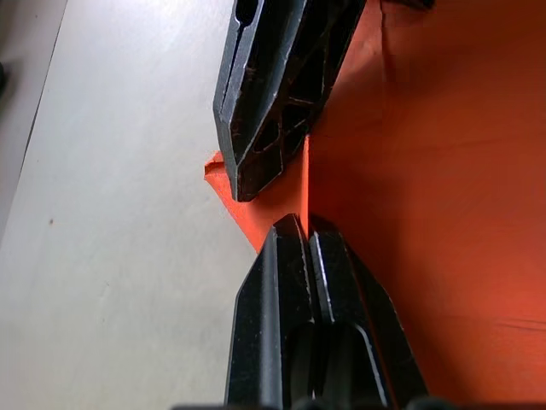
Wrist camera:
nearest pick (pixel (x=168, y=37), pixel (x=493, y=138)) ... pixel (x=493, y=138)
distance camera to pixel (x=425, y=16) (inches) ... 3.9
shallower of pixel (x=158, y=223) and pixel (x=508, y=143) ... pixel (x=508, y=143)
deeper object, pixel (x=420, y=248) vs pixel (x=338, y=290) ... pixel (x=420, y=248)
